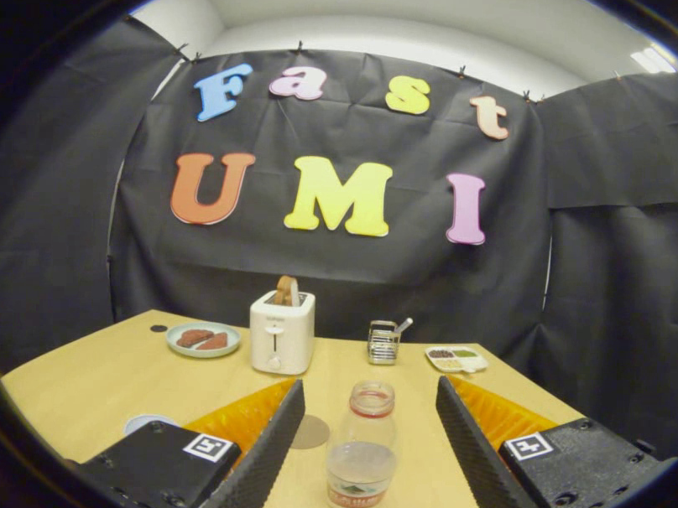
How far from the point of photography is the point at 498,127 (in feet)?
3.167

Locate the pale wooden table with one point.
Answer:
[101,383]

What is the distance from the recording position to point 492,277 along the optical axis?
36.03 inches

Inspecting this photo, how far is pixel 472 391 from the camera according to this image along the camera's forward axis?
4.25 inches

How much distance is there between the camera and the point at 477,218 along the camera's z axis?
907mm

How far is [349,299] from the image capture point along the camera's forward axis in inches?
33.61

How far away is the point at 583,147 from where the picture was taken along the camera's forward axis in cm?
72.7

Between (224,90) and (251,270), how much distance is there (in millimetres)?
930

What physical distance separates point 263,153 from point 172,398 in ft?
2.893

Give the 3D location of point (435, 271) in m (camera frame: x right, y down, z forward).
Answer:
(0.322, 0.063, 0.884)

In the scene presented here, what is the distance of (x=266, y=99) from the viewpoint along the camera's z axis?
3.035 ft

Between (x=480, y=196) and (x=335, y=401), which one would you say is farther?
(x=480, y=196)

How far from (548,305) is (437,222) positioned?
651mm

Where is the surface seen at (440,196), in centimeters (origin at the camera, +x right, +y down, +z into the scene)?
(35.5, -24.0, 91.1)

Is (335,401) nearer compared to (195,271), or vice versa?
(335,401)

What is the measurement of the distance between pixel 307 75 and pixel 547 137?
1.159 meters

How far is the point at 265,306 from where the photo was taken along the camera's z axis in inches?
19.90
